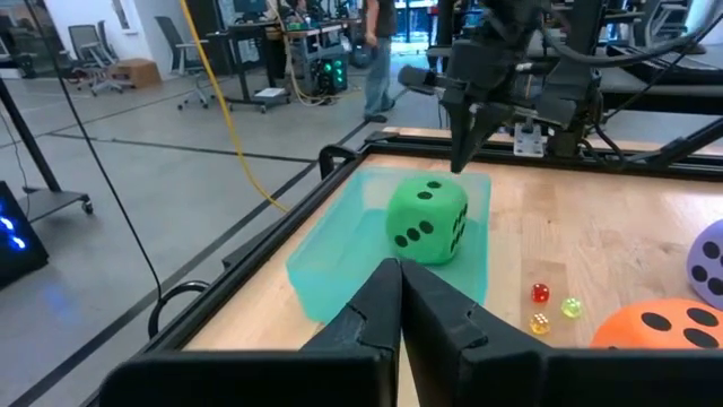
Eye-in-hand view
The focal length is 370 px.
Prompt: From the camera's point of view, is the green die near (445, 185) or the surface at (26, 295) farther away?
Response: surface at (26, 295)

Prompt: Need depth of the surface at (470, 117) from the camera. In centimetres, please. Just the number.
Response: 38.4

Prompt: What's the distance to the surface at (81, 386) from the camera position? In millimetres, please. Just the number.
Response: 1278

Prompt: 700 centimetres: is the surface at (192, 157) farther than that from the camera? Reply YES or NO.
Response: NO.

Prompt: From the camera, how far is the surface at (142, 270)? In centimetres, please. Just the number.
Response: 182.7

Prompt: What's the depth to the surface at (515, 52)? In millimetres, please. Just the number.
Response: 344

